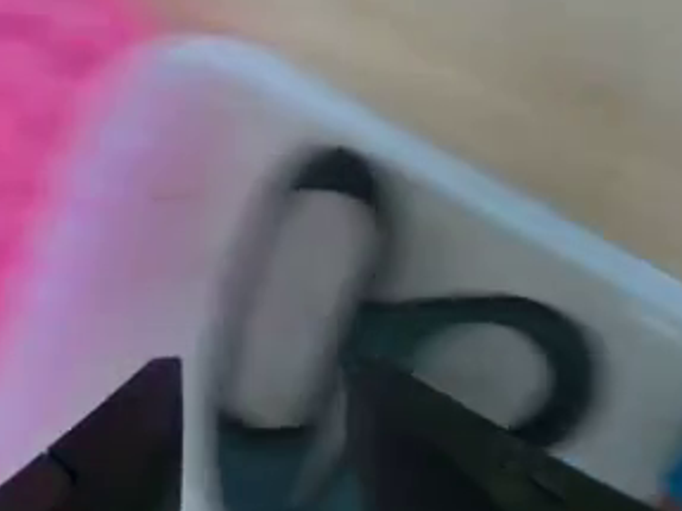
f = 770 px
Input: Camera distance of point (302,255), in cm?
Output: Maybe 15.9 cm.
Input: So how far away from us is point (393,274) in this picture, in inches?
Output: 6.1 in from the camera.
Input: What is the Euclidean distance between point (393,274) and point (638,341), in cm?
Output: Approximately 4.4 cm.
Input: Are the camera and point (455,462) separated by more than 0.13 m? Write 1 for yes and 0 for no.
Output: 0
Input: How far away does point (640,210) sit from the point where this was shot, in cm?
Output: 14.8 cm from the camera.
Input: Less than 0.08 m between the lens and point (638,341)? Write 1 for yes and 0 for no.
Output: 0
